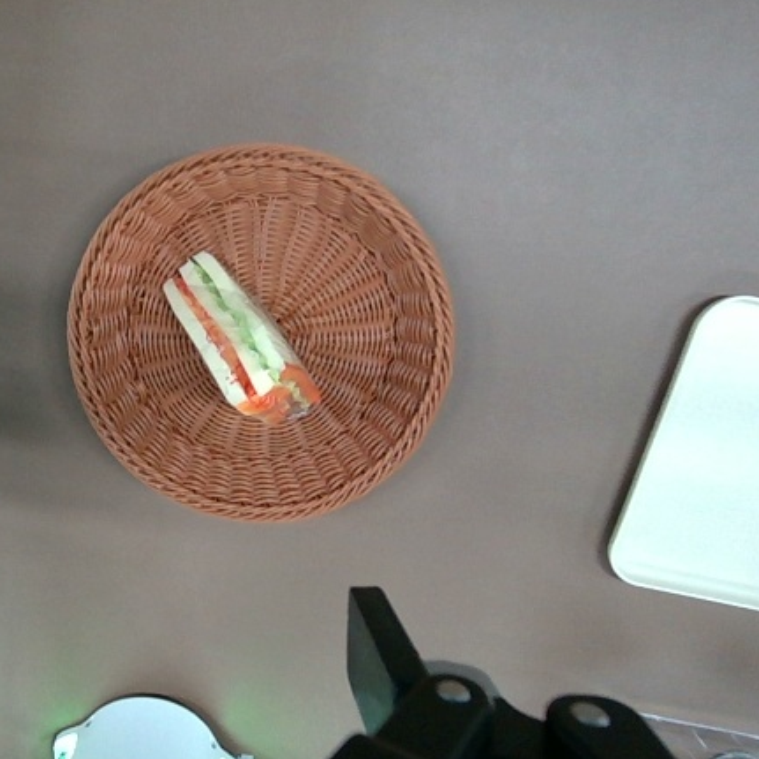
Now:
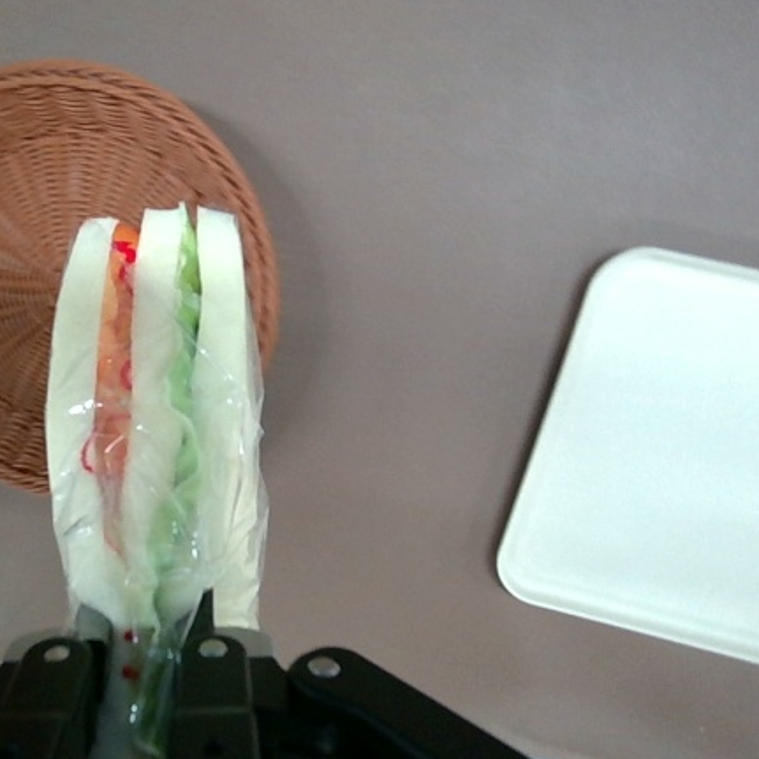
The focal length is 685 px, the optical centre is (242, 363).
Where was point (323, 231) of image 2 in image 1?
[472, 282]
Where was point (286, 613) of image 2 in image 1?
[424, 607]
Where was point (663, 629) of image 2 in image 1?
[742, 600]
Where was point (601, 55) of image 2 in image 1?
[711, 137]
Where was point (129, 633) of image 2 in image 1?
moved
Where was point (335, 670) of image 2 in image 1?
on the gripper
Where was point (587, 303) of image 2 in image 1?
[692, 340]
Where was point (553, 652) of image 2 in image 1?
[651, 625]
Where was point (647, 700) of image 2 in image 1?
[726, 659]
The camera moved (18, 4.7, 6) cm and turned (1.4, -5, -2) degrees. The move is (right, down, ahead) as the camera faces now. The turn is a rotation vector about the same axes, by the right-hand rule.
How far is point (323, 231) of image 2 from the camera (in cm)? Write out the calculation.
Match in image 1: (472, 282)
Lens distortion: small
Without the rotation = (472, 282) rotated by (-1.4, 5, 2) degrees = (543, 306)
Parallax in x = 543 − 323 = 220 px
Pixels from centre = 543 − 242 = 301 px
Depth = (focal length × move right − pixels from centre × move ahead) ÷ parallax = (685 × 18 − 301 × 6) ÷ 220 = (12330 − 1806) ÷ 220 = 10524 ÷ 220 = 47.8 cm
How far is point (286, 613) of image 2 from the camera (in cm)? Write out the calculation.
Match in image 1: (424, 607)
Lens distortion: small
Without the rotation = (424, 607) rotated by (-1.4, 5, 2) degrees = (482, 641)
Parallax in x = 482 − 286 = 196 px
Pixels from centre = 482 − 242 = 240 px
Depth = (focal length × move right − pixels from centre × move ahead) ÷ parallax = (685 × 18 − 240 × 6) ÷ 196 = (12330 − 1440) ÷ 196 = 10890 ÷ 196 = 55.6 cm
